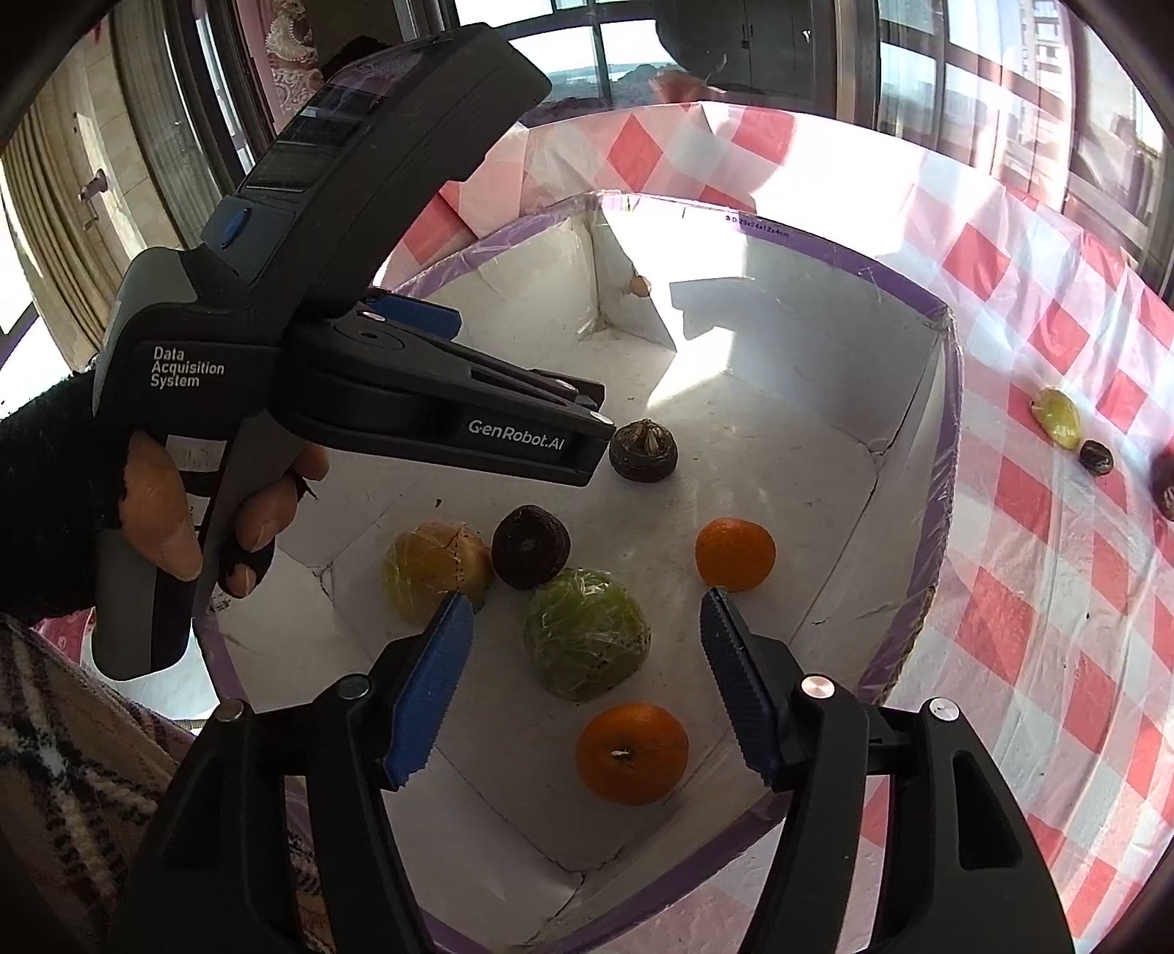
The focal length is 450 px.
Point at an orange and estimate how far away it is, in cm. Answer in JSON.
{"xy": [633, 750], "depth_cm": 14.8}
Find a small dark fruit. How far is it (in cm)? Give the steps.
Pixel: (532, 541)
Edges: (499, 577), (558, 518)
Size in the image = √((558 - 499)² + (577 - 518)²) = 83 px
Physical size ≈ 4.2 cm
Depth = focal length × physical size / size in the image = 450 × 4.2 / 83 = 22.8 cm
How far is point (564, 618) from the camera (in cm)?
18.7
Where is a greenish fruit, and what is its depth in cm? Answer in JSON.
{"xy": [585, 637], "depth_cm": 18.1}
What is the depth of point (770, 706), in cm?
7.1
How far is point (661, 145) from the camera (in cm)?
31.1
